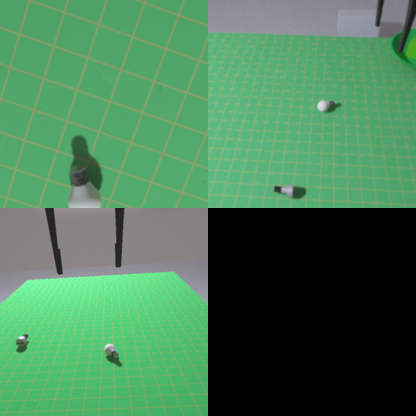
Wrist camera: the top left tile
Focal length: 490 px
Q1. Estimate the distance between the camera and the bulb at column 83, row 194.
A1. About 352 mm.

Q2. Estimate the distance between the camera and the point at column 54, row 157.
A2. About 368 mm.

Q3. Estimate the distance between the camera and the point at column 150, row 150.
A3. About 360 mm.

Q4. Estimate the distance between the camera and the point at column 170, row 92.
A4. About 346 mm.

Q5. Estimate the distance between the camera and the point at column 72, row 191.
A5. About 356 mm.

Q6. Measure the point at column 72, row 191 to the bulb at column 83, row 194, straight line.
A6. About 9 mm.

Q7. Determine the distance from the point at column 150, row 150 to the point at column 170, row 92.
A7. About 47 mm.

